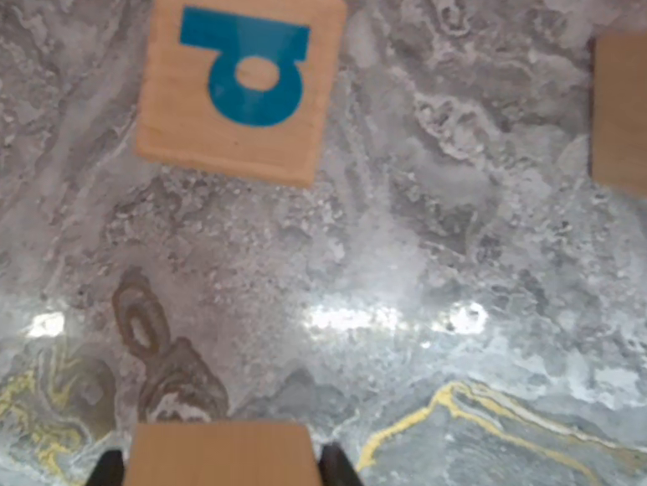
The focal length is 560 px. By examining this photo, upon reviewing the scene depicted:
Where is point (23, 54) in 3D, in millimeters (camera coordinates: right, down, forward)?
(-59, -34, 100)

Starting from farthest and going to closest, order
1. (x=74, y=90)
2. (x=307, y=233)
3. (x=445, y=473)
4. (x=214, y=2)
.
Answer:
(x=445, y=473) > (x=307, y=233) > (x=74, y=90) > (x=214, y=2)

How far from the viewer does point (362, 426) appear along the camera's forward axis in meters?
0.141

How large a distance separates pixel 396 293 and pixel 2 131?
0.297ft

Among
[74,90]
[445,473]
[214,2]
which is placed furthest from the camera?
[445,473]

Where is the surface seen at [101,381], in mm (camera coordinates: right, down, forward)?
(-49, 28, 123)

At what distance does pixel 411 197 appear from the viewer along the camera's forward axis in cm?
12.8

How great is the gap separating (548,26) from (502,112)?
1.9cm

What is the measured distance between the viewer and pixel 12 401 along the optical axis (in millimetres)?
119

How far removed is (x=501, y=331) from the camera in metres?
0.142

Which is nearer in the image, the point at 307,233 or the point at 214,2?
the point at 214,2

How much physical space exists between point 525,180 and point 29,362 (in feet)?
0.375

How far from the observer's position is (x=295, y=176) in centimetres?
9.0

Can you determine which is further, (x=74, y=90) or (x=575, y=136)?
(x=575, y=136)

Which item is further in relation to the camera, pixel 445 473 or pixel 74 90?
pixel 445 473

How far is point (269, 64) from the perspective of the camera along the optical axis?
8.4 centimetres

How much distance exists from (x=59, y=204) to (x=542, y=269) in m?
0.108

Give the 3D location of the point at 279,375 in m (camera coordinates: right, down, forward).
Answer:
(-0.011, 0.027, 0.132)

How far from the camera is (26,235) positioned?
0.110 m

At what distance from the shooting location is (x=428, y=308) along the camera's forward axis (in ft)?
0.447

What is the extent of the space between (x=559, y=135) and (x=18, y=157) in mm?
115

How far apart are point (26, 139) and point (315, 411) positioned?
0.085m

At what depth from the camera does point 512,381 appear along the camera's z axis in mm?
146
